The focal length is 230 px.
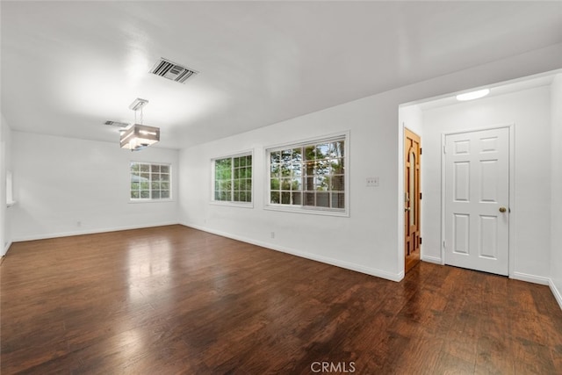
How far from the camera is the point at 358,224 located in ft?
11.7

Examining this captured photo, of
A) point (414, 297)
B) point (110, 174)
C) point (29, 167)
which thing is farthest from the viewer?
point (110, 174)

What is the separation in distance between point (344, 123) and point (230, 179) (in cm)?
359

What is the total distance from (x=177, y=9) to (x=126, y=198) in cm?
688

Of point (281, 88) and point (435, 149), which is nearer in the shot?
point (281, 88)

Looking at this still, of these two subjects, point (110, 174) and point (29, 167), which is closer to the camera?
point (29, 167)

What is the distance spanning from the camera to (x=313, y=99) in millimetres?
3545

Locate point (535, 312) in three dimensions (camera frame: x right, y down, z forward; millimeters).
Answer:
(2610, 1280, 2402)

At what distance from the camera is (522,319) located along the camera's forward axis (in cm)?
228

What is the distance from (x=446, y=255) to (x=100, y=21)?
5182 mm

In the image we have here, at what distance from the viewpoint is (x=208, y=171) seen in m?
6.82

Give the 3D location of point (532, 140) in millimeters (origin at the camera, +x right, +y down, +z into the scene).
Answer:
(3396, -640, 3158)

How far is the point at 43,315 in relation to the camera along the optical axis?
7.72 feet

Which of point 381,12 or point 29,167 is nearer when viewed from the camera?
point 381,12

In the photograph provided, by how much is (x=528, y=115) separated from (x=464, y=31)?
2.21 meters

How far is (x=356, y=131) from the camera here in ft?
11.8

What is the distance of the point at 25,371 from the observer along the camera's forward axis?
5.39 ft

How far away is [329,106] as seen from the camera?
3875 millimetres

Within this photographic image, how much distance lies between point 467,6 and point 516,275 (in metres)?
3.51

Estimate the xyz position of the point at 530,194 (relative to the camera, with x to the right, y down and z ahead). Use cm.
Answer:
(337, 9, 316)

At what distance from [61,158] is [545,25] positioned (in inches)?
349

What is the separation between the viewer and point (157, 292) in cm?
288

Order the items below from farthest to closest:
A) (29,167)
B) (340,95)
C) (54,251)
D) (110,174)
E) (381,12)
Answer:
(110,174) → (29,167) → (54,251) → (340,95) → (381,12)
